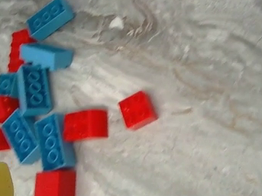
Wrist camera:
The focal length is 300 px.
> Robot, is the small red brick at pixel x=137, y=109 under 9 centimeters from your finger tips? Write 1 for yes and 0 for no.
0
